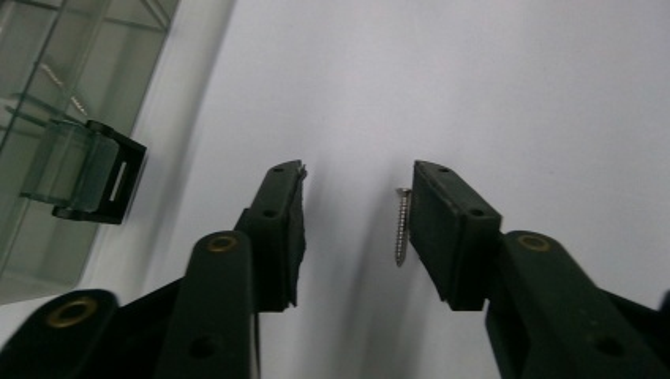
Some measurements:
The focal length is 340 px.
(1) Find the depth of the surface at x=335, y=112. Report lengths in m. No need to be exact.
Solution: 0.12 meters
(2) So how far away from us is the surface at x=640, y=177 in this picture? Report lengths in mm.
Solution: 114 millimeters
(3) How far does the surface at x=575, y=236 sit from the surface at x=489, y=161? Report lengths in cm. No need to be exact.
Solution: 4 centimeters
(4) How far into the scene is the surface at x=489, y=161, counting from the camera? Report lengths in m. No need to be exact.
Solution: 0.12 meters
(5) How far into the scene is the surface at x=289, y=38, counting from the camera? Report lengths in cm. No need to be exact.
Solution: 12 centimeters
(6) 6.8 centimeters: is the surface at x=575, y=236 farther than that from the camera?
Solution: yes
